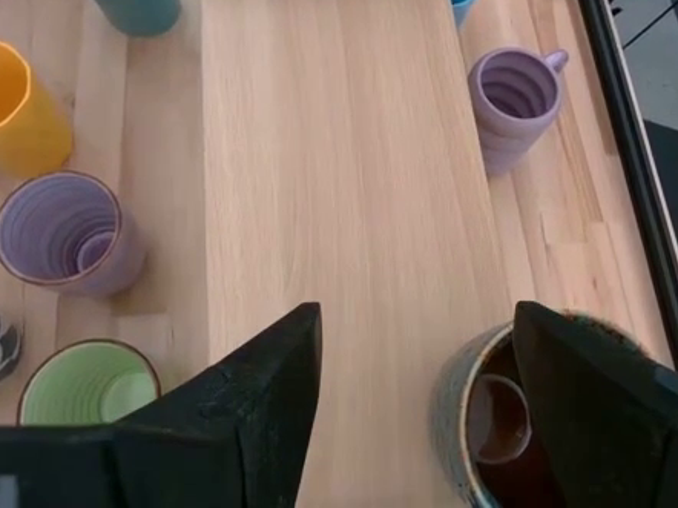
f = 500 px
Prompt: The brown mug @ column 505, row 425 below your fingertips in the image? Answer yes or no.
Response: Yes.

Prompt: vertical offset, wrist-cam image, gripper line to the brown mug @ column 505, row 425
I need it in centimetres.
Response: Down 16cm.

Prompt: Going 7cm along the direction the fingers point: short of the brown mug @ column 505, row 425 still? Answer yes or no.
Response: Yes.

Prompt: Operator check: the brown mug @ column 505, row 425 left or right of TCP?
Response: Right.

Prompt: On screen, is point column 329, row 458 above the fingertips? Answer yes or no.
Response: No.

